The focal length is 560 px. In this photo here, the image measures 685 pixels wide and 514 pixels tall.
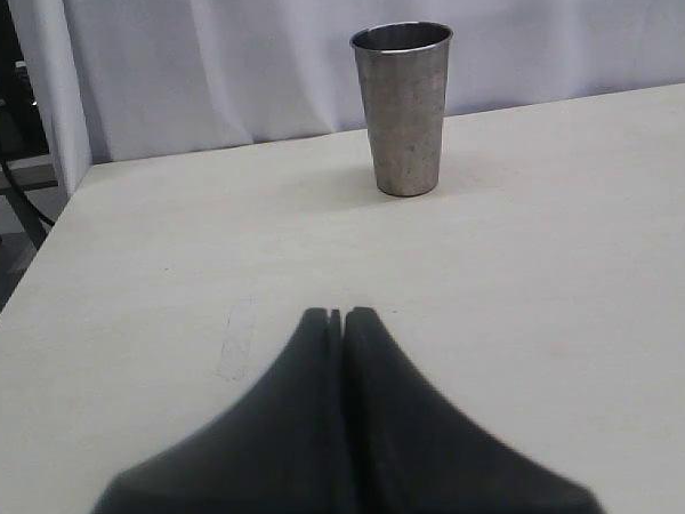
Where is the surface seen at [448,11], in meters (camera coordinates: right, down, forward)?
(0.119, -0.275, 0.619)

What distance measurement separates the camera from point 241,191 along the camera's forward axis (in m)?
0.58

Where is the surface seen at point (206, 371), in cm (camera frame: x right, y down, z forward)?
(-9.1, 7.6, 38.1)

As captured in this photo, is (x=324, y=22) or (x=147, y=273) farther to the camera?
(x=324, y=22)

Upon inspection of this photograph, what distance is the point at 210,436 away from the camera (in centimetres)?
6.8

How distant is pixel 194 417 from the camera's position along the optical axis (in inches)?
13.82

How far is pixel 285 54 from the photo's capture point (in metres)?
0.62

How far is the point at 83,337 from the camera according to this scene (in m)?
0.42

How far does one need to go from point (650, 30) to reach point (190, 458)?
0.76 metres

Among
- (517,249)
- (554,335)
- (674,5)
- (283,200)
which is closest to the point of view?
(554,335)

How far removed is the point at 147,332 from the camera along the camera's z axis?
0.42 meters

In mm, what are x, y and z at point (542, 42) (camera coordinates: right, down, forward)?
(235, -251, 649)

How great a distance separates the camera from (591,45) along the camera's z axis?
2.159 ft

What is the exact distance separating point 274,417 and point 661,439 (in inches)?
11.76

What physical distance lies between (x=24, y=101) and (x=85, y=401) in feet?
1.61

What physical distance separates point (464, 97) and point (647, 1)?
0.757 feet

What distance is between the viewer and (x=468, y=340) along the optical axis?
375 millimetres

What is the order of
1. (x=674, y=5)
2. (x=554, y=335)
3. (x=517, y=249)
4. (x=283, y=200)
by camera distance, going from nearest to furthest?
(x=554, y=335)
(x=517, y=249)
(x=283, y=200)
(x=674, y=5)

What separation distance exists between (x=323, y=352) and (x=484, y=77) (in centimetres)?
64.2

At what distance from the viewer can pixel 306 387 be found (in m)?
0.08

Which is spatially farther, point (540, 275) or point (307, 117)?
point (307, 117)

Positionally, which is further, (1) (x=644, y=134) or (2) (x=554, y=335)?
(1) (x=644, y=134)

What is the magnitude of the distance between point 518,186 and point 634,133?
16.6 cm
